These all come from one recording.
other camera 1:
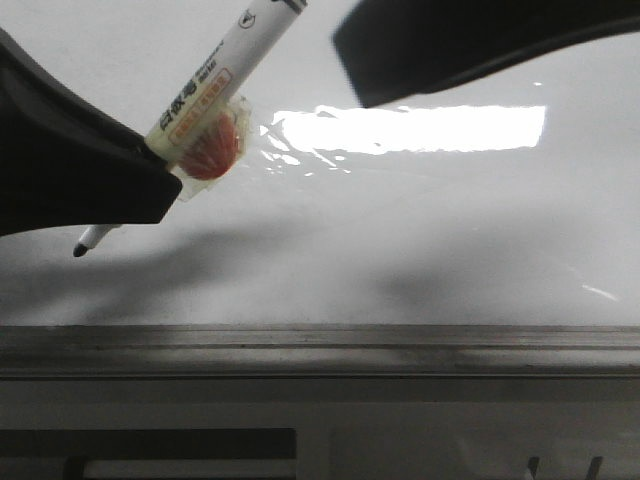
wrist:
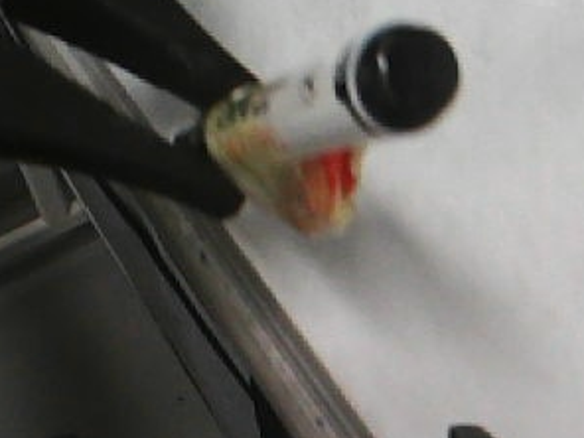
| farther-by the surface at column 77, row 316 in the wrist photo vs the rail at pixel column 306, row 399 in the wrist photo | 108.7 cm |
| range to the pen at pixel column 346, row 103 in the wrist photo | 14.8 cm |
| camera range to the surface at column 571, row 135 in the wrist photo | 22.3 cm |
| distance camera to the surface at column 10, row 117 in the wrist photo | 18.7 cm |
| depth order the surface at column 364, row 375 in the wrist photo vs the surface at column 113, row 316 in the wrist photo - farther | The surface at column 113, row 316 in the wrist photo |
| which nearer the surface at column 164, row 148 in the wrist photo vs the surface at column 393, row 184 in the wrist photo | The surface at column 164, row 148 in the wrist photo |
